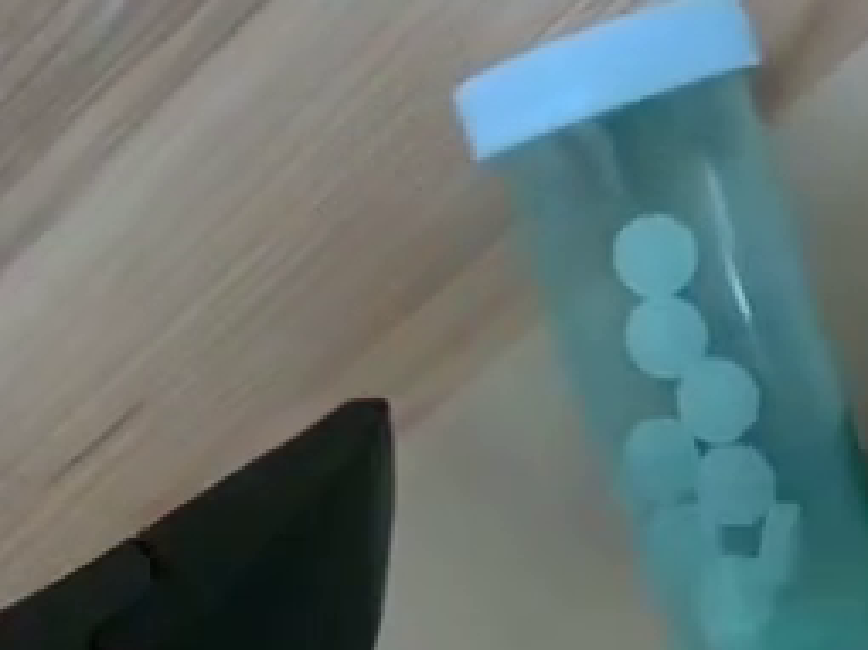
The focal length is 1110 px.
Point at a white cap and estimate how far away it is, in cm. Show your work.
Pixel: (641, 56)
Edge pixels: (460, 120), (747, 21)
Size in the image = √((747 − 460)² + (120 − 21)²) = 304 px
True size ≈ 2.7 cm
Depth = focal length × true size ÷ size in the image = 1110 × 2.7 ÷ 304 = 9.9 cm
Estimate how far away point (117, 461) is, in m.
0.12
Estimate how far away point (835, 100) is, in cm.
10.7
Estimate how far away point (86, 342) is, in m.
0.12
